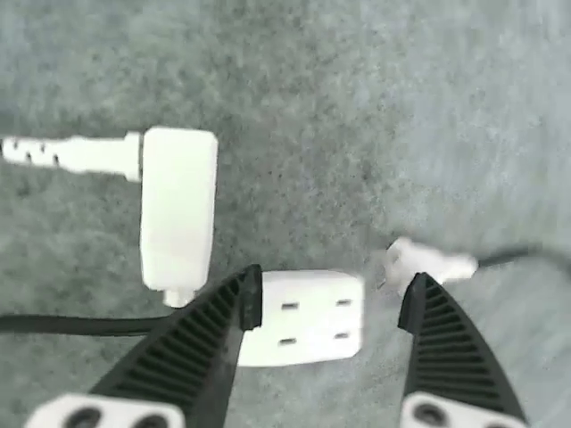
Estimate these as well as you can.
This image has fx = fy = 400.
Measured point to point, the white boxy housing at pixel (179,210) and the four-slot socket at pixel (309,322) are 6.7 centimeters apart.
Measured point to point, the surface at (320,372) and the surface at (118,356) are 8.0 centimeters apart.
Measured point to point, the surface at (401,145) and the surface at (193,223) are 10.1 centimeters apart.
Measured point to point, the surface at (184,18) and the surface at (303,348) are 13.3 centimeters apart.
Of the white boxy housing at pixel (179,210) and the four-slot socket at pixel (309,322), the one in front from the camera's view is the white boxy housing.
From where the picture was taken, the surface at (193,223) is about 13.1 centimeters away.
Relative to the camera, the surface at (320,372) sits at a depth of 17.0 centimeters.
